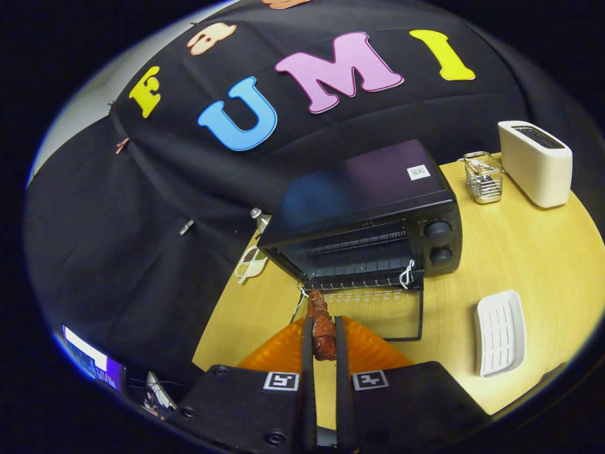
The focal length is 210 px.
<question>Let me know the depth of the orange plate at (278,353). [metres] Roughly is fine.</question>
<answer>That's 0.09m.</answer>
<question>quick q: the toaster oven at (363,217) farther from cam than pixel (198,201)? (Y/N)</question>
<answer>N</answer>
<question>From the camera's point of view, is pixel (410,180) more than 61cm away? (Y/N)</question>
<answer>N</answer>
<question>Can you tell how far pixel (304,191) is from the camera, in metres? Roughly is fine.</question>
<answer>About 0.42m from the camera.</answer>
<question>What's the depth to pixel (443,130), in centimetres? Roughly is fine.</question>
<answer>Estimated at 51cm.</answer>
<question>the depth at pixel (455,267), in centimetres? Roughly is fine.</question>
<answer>Looks like 27cm.</answer>
